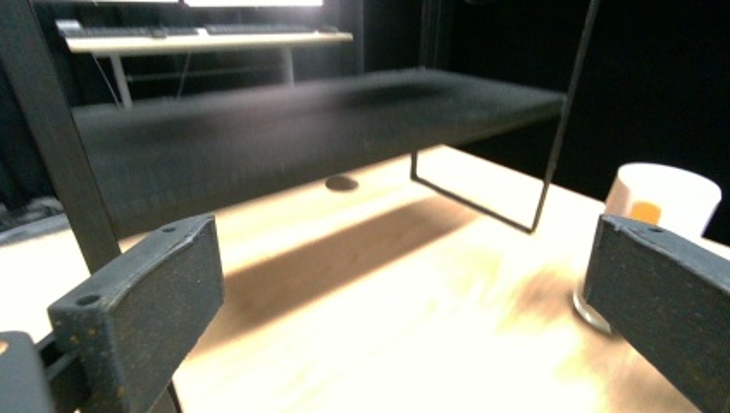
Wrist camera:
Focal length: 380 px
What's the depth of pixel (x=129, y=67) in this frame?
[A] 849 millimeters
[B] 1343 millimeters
B
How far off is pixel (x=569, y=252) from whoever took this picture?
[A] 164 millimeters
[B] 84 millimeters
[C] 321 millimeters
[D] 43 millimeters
C
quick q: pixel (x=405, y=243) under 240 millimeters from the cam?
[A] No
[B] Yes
A
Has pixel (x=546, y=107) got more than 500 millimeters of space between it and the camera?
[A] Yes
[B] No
B
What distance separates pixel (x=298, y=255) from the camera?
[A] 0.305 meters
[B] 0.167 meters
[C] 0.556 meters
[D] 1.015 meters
A
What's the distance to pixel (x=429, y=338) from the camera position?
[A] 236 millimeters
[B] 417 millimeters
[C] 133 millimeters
A
